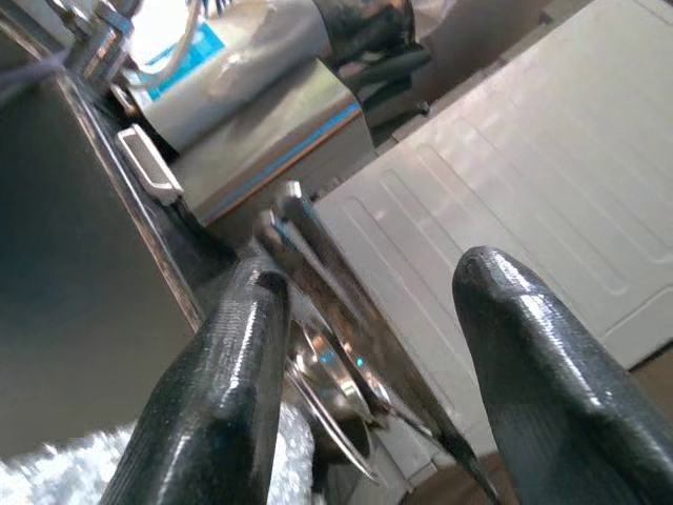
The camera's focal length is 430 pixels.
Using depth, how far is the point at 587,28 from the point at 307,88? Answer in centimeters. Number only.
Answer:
58.8
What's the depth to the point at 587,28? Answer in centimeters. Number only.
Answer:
74.2
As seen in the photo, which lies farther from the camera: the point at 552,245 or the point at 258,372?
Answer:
point at 552,245
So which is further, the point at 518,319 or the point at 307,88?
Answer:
point at 307,88
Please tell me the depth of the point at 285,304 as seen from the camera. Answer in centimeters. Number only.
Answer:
8.4
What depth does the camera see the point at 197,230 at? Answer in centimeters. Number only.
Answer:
44.5
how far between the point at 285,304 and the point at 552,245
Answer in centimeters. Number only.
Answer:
67.8
